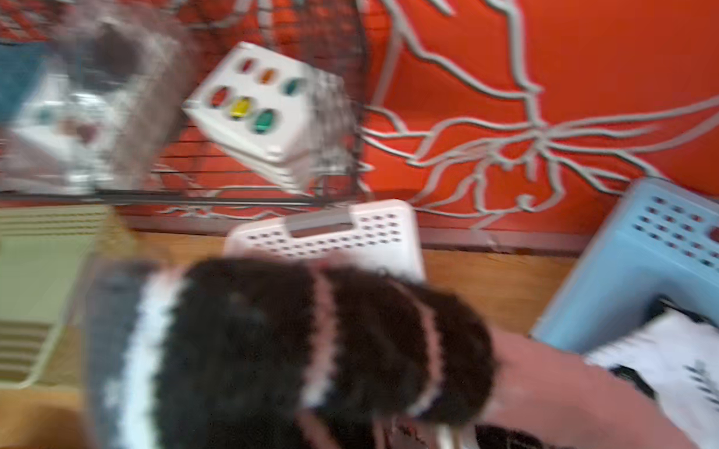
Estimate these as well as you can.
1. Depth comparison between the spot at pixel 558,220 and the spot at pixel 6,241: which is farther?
spot at pixel 6,241
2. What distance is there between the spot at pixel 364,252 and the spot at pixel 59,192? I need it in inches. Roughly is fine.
13
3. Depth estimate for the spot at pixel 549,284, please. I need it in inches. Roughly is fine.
17
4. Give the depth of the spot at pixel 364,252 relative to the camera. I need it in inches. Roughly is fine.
19
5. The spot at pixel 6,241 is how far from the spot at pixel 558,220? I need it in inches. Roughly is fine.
32
